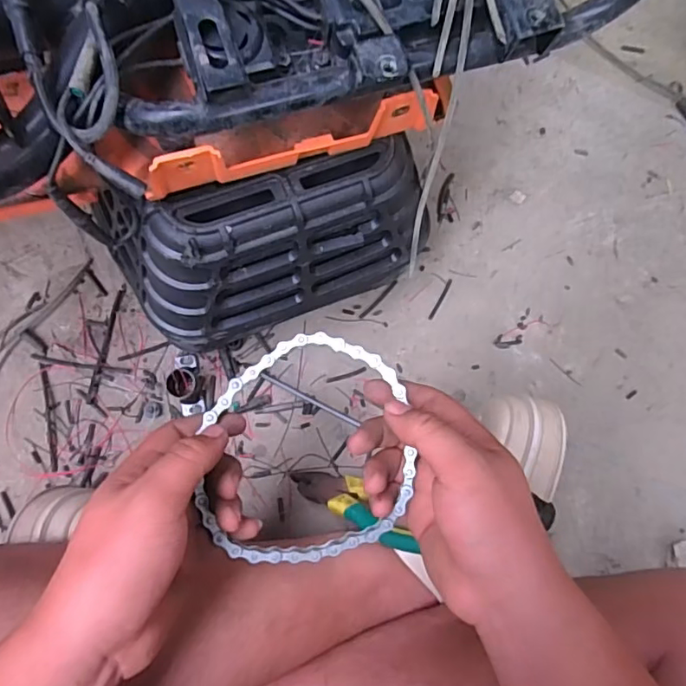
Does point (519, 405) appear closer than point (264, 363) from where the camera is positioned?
No

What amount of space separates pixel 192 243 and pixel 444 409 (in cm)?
19.4

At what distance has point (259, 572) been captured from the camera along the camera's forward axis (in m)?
0.400

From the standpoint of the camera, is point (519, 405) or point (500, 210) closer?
point (519, 405)

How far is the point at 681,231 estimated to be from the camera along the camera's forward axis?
2.098ft

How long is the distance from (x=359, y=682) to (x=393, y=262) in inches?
12.96

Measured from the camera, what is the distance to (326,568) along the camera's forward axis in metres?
0.431

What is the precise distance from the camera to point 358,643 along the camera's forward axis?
431mm

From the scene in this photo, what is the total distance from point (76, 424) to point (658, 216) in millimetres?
673

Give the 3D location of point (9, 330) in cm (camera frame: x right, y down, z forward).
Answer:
(-33.1, -1.2, 54.5)

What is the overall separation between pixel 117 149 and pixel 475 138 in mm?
422

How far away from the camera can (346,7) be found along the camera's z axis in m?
0.306

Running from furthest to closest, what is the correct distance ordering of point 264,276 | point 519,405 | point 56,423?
point 56,423, point 519,405, point 264,276

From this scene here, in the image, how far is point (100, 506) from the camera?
0.268 meters

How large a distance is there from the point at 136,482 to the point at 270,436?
28.3 cm

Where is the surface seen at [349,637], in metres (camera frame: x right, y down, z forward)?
(0.005, 0.234, 0.436)

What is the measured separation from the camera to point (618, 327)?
61.0 cm

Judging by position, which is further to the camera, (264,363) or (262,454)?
(262,454)

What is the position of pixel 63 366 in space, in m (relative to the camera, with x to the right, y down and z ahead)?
(-0.276, 0.024, 0.543)

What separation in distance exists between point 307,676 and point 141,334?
346mm

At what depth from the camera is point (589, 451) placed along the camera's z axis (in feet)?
1.932

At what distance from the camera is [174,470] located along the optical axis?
275 millimetres

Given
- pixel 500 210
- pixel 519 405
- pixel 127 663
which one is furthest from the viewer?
pixel 500 210
